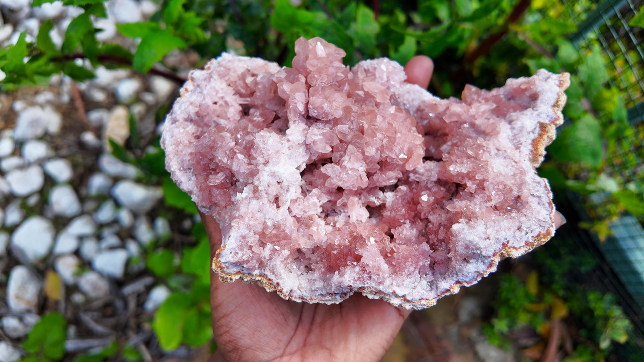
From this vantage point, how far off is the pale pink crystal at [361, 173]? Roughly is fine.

Somewhere near 21 cm.

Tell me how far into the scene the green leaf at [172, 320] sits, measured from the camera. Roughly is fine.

Its depth is about 36 cm.

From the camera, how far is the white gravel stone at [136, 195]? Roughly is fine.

Maybe 42 cm.

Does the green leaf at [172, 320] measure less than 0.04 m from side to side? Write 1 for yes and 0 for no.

1

